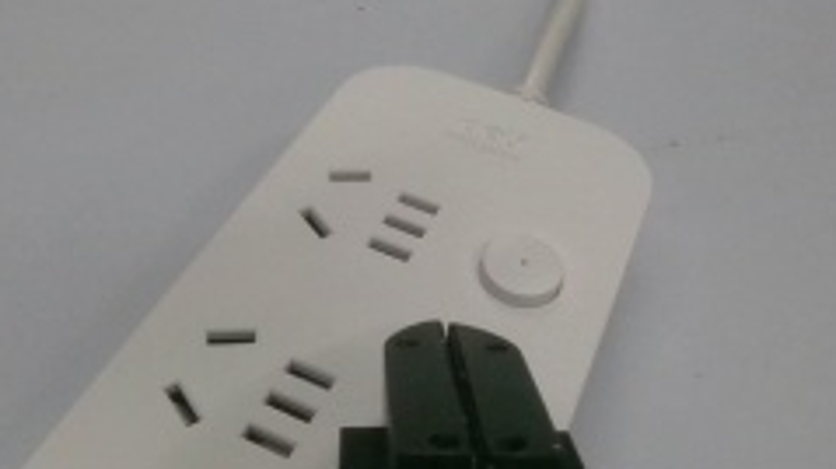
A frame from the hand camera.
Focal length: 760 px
**Tracing a straight line with your finger from the power strip toward the round switch button located at <519, 267>, do you move right or left?**
right

**If the power strip and the round switch button located at <519, 267> traded places, would the round switch button located at <519, 267> then be on the left or right of the power strip in the photo?**
left

